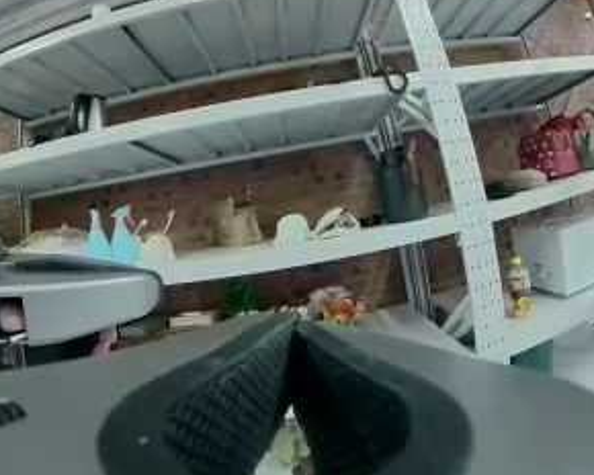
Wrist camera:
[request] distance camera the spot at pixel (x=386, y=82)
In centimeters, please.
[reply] 76.5 cm
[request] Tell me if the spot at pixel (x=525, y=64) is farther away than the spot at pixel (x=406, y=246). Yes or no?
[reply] no
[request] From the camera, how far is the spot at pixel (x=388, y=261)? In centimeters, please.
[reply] 149.1 cm
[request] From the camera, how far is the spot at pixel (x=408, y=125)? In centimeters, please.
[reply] 132.7 cm
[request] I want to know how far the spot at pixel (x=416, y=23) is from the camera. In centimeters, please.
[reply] 75.6 cm
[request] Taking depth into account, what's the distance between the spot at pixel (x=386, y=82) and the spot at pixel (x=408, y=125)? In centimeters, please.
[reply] 63.3 cm
